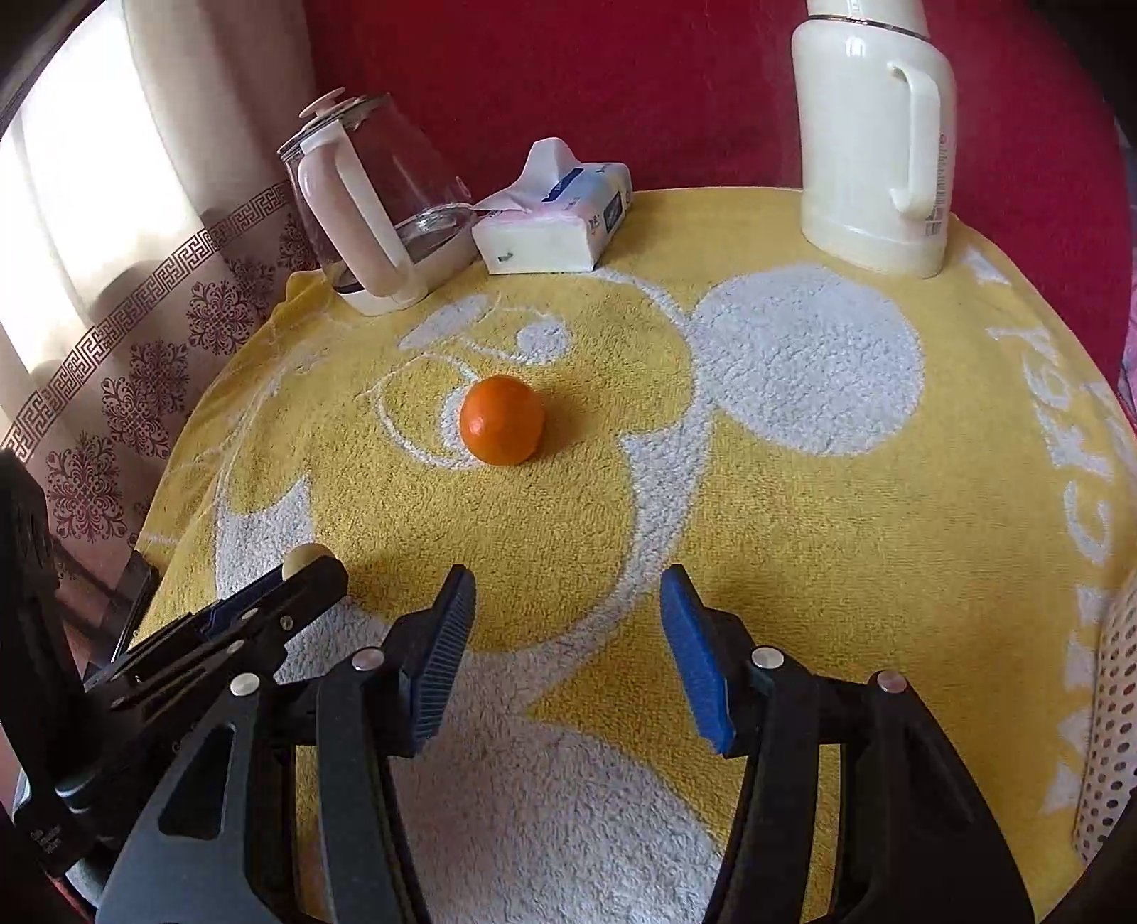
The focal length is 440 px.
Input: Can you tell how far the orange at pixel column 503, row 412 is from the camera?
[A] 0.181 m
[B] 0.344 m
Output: [A]
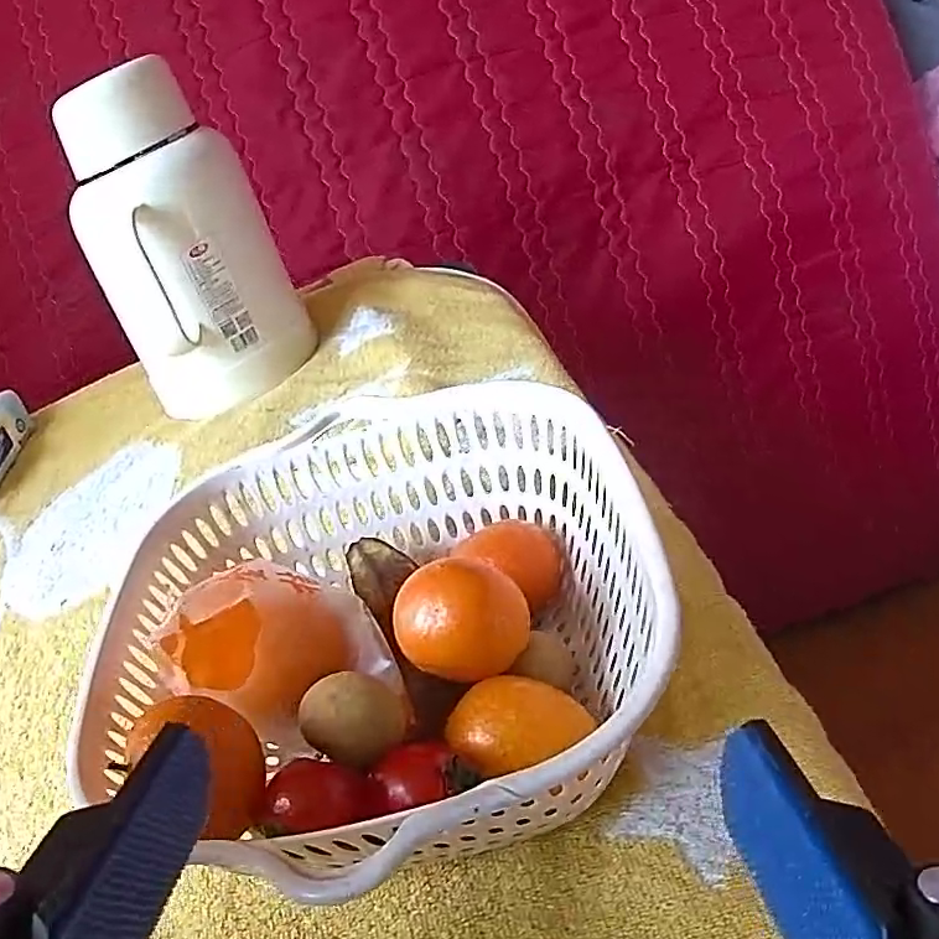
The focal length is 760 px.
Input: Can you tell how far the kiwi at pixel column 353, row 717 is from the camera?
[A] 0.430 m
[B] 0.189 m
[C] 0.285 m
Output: [B]
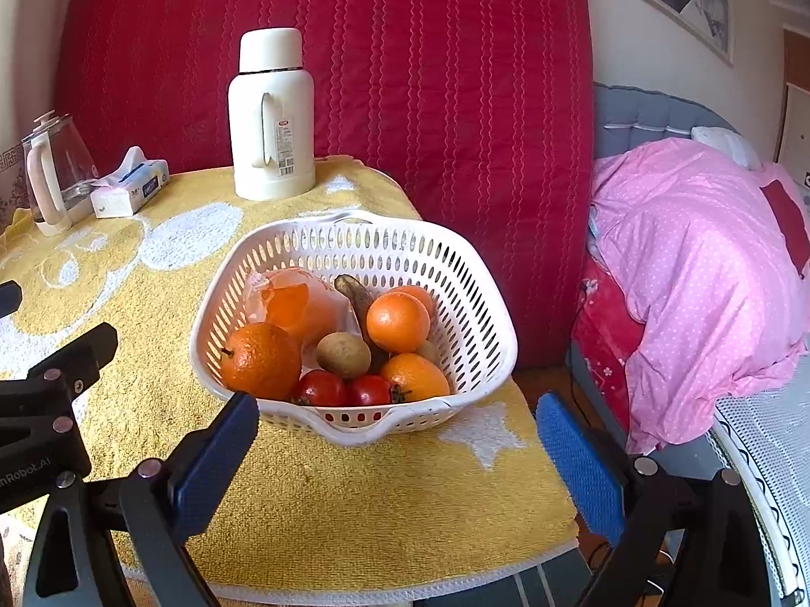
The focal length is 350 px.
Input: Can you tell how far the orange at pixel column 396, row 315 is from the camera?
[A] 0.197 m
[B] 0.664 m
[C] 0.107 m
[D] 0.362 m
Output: [A]
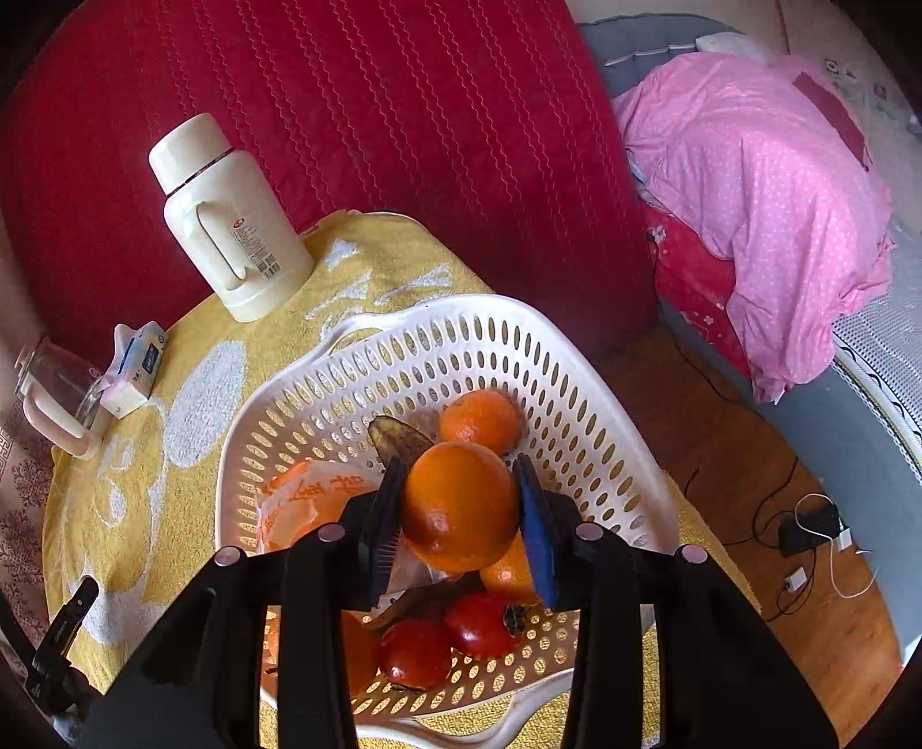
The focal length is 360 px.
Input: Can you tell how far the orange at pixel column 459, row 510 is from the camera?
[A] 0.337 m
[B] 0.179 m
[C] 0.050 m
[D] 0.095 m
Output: [D]
